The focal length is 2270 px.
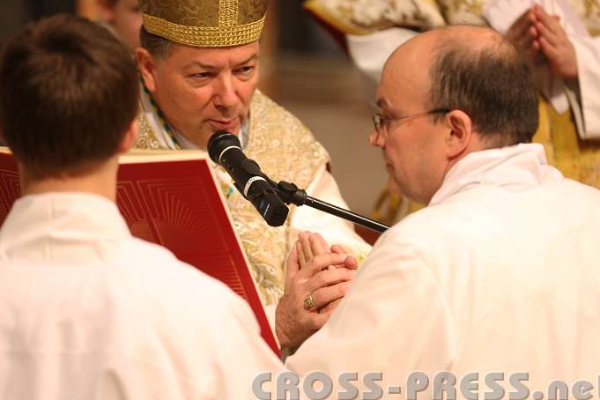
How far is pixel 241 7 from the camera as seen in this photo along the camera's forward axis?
23.8 feet

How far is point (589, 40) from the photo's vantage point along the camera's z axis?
8.97 metres

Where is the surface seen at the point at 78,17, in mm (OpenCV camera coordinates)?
(-414, -342, 4244)

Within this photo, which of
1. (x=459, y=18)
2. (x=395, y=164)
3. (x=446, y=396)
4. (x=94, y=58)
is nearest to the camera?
(x=94, y=58)

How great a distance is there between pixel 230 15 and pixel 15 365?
10.3ft

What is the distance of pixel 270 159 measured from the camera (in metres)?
7.71

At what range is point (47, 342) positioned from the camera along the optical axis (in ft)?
13.5

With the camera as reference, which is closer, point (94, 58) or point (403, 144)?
point (94, 58)

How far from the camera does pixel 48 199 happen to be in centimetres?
421

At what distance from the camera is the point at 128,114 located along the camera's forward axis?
426 centimetres

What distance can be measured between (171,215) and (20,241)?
1811 mm

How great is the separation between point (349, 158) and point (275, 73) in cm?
463

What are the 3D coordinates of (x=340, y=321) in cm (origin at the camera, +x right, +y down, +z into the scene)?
(9, 28, 524)

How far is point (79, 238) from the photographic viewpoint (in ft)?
13.7

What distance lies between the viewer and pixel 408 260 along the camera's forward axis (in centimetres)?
507

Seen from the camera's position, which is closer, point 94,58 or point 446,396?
point 94,58

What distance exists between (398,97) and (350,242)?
1.59 meters

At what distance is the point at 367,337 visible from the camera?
507 cm

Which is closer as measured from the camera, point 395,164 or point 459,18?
point 395,164

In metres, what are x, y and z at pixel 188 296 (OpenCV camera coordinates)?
(-0.21, 0.18, 4.23)

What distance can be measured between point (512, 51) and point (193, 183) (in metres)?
0.89

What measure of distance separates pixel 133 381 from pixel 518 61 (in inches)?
79.9

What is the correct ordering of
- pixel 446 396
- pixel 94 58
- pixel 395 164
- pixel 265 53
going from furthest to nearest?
pixel 265 53
pixel 395 164
pixel 446 396
pixel 94 58
